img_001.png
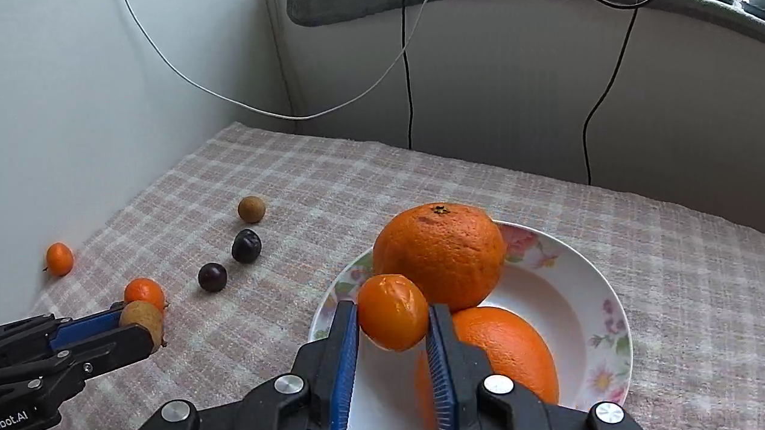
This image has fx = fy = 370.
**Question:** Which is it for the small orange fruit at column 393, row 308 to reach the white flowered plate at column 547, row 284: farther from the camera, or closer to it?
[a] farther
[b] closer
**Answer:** a

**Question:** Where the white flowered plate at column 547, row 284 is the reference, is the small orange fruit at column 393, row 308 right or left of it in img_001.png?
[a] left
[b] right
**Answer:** a

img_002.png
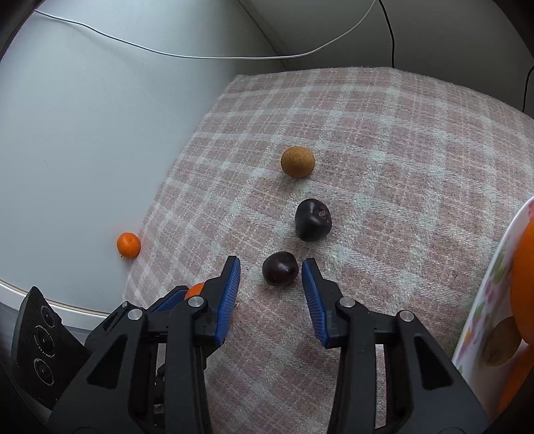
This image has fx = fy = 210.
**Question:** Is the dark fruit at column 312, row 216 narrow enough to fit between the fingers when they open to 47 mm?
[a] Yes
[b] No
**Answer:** a

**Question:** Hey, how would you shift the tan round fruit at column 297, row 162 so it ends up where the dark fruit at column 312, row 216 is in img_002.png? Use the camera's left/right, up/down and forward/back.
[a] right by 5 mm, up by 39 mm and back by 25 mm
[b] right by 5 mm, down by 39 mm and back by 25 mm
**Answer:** b

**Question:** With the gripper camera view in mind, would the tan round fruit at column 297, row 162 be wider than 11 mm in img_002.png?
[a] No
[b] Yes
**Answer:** b

